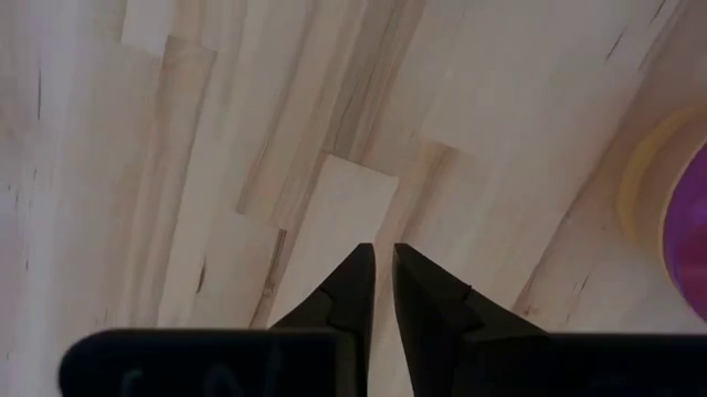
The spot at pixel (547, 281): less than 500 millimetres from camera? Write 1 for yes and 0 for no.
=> 1
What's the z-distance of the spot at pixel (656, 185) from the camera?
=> Approx. 185 millimetres.
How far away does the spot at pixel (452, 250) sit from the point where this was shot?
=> Approx. 204 millimetres.
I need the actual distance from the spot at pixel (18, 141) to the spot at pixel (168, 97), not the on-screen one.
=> Approx. 92 millimetres.
